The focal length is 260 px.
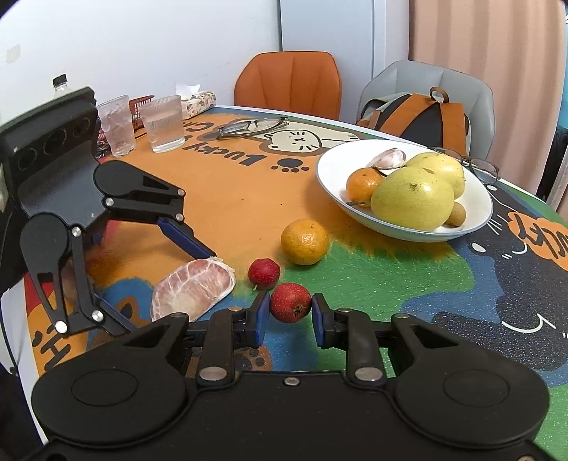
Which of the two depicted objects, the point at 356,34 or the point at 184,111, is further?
the point at 356,34

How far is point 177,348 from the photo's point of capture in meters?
0.075

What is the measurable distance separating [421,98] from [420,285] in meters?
0.696

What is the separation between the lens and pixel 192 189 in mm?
333

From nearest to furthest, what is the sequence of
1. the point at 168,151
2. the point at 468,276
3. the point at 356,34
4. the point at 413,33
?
the point at 468,276
the point at 168,151
the point at 356,34
the point at 413,33

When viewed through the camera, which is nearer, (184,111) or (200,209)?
(200,209)

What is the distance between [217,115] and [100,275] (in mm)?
544

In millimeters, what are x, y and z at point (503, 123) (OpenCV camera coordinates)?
(1109, -579, 957)

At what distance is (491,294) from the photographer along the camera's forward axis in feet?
0.606

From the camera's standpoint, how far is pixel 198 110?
648 millimetres

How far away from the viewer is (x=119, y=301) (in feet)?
0.634

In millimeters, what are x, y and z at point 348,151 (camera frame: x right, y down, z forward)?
(73, -106, 325)

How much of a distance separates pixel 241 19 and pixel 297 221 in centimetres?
116.5

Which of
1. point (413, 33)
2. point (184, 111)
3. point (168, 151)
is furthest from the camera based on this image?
point (413, 33)

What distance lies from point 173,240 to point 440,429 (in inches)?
8.57

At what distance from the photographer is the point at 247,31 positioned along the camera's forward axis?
0.925m

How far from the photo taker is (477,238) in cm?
24.0

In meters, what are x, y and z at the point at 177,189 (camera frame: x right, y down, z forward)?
(-0.103, -0.040, 0.220)

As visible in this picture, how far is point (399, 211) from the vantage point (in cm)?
21.2

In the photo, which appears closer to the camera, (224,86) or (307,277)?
(307,277)

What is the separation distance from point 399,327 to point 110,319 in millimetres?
162

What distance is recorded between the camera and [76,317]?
118mm

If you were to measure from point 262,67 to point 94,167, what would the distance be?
3.588 feet
